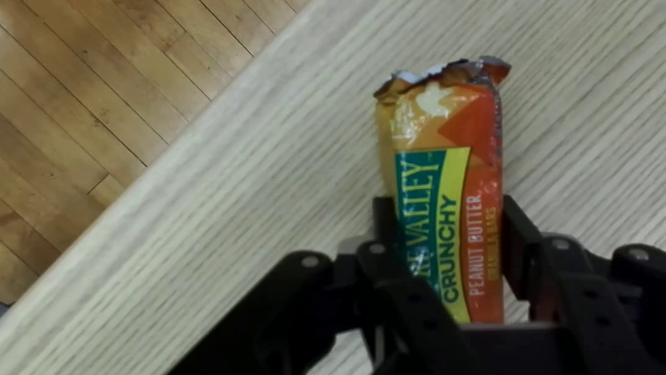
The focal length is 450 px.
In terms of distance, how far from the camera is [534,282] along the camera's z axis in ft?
0.411

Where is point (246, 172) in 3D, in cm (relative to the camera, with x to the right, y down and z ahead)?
(-3.2, -0.6, 17.1)

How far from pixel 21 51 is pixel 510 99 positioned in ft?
3.306

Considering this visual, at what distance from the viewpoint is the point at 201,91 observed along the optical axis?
0.913 m

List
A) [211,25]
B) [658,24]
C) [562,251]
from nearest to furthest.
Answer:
[562,251] < [658,24] < [211,25]

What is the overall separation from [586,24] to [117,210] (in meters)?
0.192

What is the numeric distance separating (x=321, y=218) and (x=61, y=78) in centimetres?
92.3

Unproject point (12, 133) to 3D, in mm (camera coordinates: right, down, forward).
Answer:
(-617, -105, 909)

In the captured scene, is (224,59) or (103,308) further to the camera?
(224,59)

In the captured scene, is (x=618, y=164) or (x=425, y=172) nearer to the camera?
(x=425, y=172)

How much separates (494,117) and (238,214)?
0.098m

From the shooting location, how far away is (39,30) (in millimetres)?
892

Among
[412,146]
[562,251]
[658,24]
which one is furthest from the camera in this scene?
[658,24]

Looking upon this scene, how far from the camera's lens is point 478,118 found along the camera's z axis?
0.139 meters

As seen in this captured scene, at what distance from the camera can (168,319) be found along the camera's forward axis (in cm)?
17.7

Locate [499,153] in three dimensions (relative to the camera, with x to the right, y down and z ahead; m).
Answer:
(0.055, -0.011, 0.144)

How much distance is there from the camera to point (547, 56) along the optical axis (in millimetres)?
169

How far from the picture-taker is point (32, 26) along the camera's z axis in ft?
2.923

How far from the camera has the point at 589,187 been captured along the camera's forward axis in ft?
0.577

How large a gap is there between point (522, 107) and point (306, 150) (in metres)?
0.086

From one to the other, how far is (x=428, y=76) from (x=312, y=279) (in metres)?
0.074

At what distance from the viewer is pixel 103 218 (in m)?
0.172
